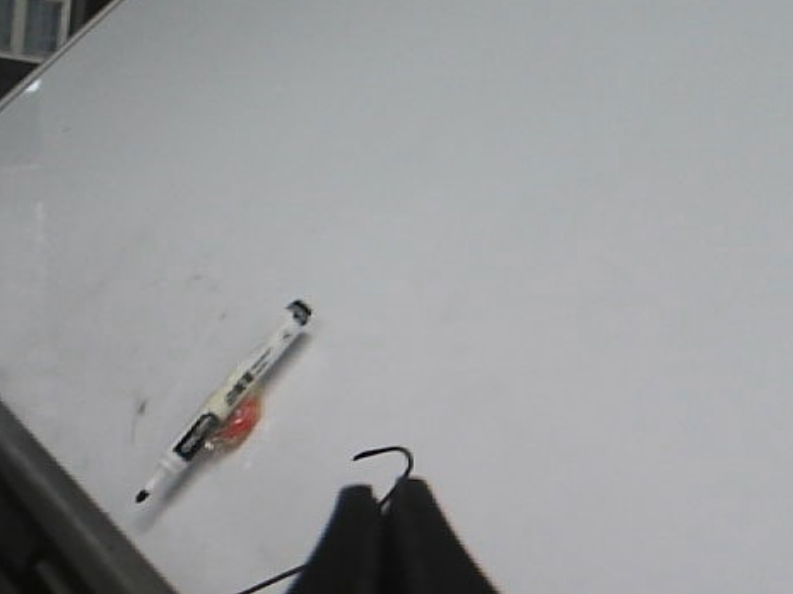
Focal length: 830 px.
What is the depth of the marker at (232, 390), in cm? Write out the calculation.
Physical size ≈ 13.7 cm
Opposite edges: (137, 502), (306, 305)
Size in the image = √((306 − 137)² + (502 − 305)²) = 260 px
Distance = focal length × physical size ÷ size in the image = 830 × 13.7 ÷ 260 = 43.7 cm
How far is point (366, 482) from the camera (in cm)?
40.9
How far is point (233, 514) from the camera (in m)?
0.432
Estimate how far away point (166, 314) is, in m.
0.556
